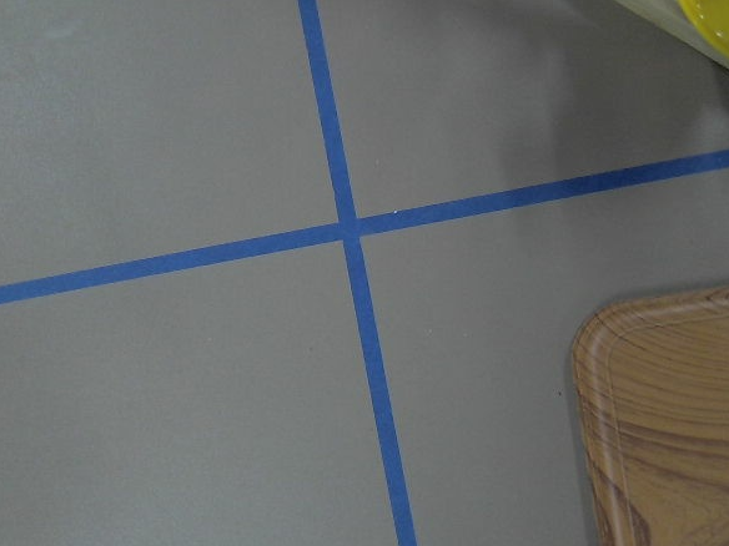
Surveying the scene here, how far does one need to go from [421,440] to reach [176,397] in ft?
0.461

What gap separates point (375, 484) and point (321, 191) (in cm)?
16.7

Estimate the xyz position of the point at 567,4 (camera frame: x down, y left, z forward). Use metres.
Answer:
(-0.150, -0.113, 0.323)

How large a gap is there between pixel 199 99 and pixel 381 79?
0.104 metres

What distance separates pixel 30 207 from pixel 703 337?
37.9cm

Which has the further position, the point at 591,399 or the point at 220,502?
the point at 220,502

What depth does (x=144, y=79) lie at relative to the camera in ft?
1.099

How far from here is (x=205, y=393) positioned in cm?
32.9

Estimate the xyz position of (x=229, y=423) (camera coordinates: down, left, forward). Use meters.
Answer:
(0.085, 0.077, 0.328)

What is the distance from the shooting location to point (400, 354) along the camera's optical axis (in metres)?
0.323

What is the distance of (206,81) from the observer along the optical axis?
13.12 inches

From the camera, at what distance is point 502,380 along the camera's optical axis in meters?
0.320

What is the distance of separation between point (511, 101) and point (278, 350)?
19.1 cm

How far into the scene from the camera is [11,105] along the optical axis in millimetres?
338

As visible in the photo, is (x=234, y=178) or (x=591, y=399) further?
(x=234, y=178)

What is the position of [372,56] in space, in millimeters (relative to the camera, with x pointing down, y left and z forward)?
(-122, -5, 329)

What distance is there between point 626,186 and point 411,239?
12.2 cm

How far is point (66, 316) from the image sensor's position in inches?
13.12

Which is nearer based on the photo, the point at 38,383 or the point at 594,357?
the point at 594,357

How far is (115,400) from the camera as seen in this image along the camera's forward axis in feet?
1.087

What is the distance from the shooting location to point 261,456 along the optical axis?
1.073ft
